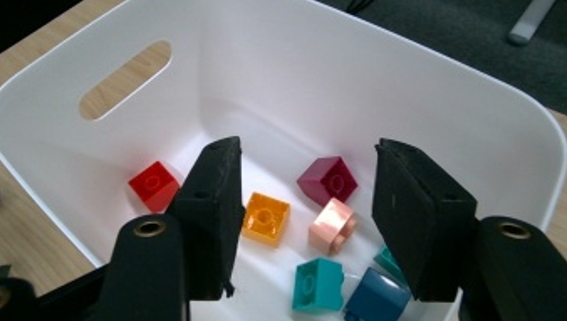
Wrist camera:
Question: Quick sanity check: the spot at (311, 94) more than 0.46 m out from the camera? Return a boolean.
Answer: False

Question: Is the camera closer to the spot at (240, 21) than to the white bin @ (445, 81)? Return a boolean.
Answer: False

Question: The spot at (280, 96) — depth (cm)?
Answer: ~31.1 cm

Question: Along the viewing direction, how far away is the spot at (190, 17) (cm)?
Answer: ~27.5 cm

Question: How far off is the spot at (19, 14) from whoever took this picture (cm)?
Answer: ~65.0 cm

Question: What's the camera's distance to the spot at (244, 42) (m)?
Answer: ~0.288 m

